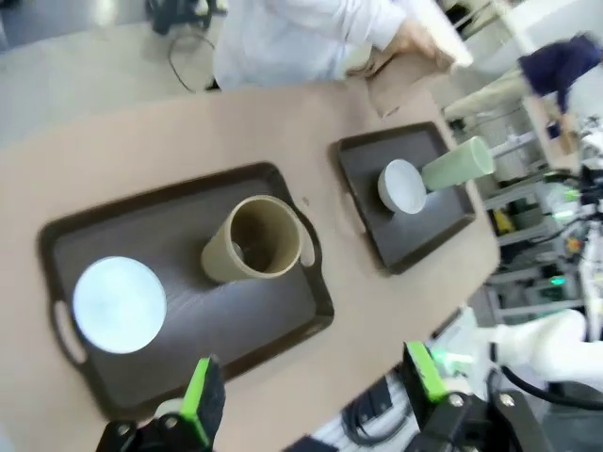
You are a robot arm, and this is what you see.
depth of the spot at <506, 24>
a) 2.592 m b) 1.660 m
a)
Tell me how far it is between the spot at <546, 347> and the spot at <305, 23>.
a) 0.461 m b) 0.809 m
b)
How far off is the spot at <110, 51> from whoever took this picture?
a) 1.345 m b) 2.866 m c) 6.104 m
a)
I need to know: is the spot at <485, 277> nearer the camera than the spot at <376, 282> is?
a) Yes b) No
b)
